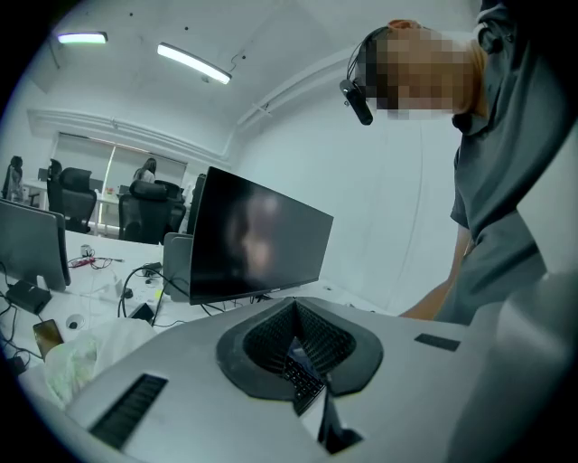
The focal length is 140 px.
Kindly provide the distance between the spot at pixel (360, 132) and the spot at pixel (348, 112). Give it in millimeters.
374mm
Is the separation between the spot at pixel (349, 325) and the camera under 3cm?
nope
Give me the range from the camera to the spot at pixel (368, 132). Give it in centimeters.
97.0cm
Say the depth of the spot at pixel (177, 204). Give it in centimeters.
115.3cm
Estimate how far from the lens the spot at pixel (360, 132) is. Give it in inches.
40.1in
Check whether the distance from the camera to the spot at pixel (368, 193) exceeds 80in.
nope
